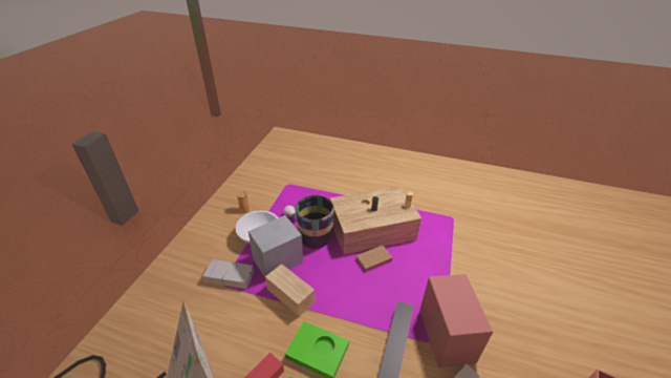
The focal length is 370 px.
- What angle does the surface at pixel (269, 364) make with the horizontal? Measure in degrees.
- 0°
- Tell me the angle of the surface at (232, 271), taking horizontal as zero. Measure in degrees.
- 0°
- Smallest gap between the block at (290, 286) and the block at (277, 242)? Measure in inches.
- 0.3 in
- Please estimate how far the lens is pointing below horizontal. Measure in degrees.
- 39°
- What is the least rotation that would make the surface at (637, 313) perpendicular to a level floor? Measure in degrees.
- 90°
